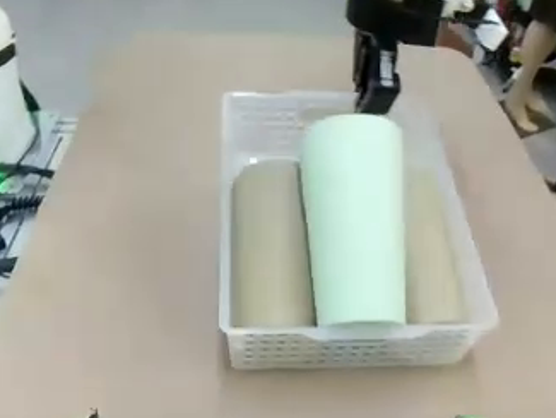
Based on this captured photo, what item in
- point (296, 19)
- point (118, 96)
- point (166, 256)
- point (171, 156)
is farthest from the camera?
point (296, 19)

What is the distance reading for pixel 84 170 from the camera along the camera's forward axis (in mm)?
684

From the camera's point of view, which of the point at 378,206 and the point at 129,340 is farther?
the point at 129,340

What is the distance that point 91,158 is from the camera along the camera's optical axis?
70.4cm

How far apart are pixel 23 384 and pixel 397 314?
0.984 ft

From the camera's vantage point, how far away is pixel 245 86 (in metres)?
0.858

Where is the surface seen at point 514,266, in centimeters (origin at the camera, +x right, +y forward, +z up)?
(24.1, 60.4, -5.6)

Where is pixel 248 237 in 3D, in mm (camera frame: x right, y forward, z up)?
(-23, 490, -22)

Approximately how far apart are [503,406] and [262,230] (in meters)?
0.245

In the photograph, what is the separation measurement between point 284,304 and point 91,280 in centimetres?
20.1

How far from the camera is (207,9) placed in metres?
3.179

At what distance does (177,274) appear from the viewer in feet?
1.865

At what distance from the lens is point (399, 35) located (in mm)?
526

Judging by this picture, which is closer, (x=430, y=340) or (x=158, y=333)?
(x=430, y=340)

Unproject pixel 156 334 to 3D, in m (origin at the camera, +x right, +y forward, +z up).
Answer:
(-0.103, 0.512, -0.106)

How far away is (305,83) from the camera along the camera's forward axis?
88.0 cm

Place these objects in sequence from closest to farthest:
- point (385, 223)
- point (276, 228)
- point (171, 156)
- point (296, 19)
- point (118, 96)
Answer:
point (385, 223) < point (276, 228) < point (171, 156) < point (118, 96) < point (296, 19)

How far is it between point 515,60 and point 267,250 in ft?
8.205

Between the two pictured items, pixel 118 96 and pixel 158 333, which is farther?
pixel 118 96

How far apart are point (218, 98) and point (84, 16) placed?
2.580m

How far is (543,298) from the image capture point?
22.46 inches

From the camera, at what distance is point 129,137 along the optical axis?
0.743 meters

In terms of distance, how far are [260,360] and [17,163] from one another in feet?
1.940
